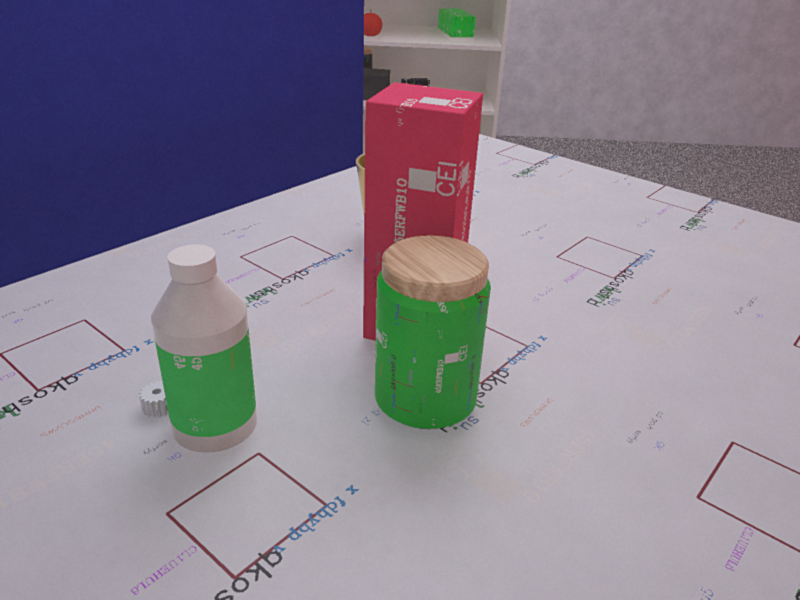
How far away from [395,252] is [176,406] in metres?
0.188

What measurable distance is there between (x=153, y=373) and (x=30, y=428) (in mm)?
98

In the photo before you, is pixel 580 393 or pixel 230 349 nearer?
pixel 230 349

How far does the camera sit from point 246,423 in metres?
0.490

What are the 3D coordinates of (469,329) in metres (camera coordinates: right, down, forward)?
(0.049, 0.021, 0.467)

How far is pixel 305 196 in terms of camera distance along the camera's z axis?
894 mm

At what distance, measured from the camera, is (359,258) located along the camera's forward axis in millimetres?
748

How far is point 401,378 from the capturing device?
1.596 ft

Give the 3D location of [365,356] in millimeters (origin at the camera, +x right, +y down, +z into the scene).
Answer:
(-31, 50, 590)

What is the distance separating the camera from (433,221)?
532mm

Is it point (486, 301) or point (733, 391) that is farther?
point (733, 391)

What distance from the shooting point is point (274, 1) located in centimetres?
108.6

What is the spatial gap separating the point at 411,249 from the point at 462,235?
99mm

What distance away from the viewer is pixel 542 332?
63.3 cm

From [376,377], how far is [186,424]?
143 mm

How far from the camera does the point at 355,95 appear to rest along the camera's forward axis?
1.306 m

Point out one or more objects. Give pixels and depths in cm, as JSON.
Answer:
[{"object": "box", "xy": [416, 172], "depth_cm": 51.6}, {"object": "bottle", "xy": [204, 354], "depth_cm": 43.8}]

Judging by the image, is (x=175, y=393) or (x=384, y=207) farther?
(x=384, y=207)
